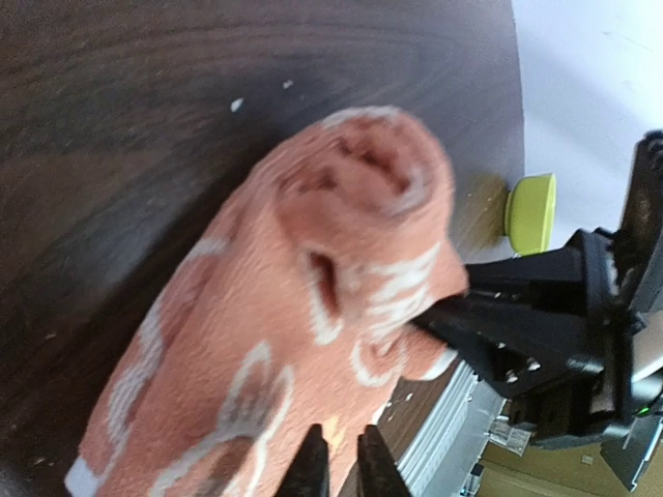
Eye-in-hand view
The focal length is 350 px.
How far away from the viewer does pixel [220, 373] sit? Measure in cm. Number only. 7.6
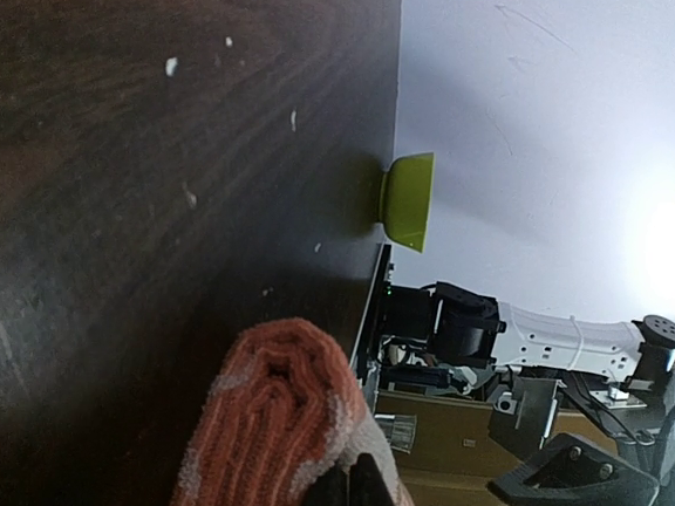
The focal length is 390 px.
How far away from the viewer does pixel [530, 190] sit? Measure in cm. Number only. 55.4
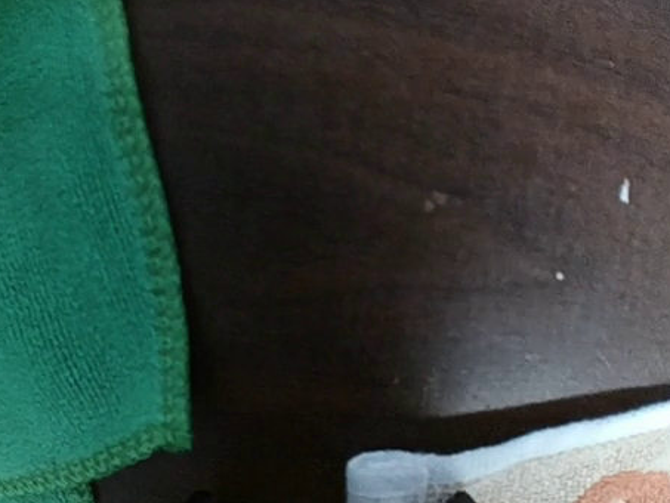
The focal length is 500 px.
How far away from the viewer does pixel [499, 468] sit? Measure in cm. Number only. 9.4
